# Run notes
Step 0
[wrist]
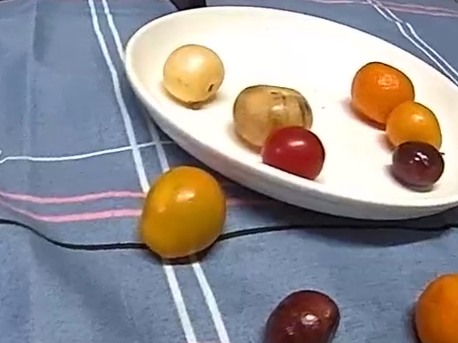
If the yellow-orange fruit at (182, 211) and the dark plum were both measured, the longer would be the yellow-orange fruit.
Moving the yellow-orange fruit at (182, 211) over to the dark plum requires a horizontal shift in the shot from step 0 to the right.
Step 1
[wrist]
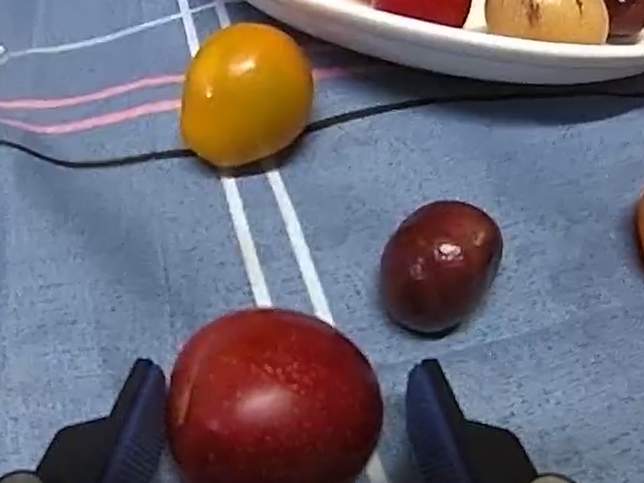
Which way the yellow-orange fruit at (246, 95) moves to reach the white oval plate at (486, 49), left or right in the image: right.
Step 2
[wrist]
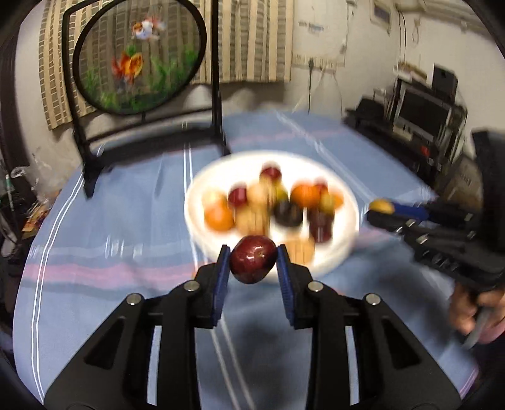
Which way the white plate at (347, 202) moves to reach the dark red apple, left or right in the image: left.
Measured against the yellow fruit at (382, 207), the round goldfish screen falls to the left in the image.
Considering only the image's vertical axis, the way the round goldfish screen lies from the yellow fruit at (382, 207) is up.
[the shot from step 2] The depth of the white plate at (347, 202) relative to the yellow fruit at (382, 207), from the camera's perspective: farther.
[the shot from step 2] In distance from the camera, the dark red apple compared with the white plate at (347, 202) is closer.
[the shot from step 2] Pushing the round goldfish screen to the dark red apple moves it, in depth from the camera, closer
